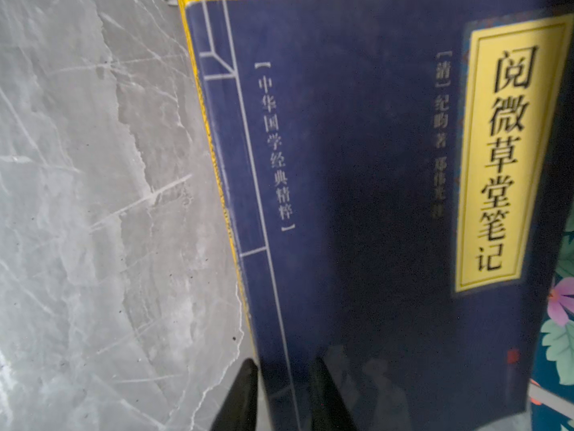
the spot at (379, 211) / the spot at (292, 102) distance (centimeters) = 5
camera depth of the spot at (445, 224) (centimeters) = 11
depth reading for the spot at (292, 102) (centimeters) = 8
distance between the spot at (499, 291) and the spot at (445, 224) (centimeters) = 4
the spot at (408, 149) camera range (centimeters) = 9
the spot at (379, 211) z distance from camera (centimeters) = 10
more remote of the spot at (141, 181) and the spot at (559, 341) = spot at (559, 341)
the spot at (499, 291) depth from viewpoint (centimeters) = 12
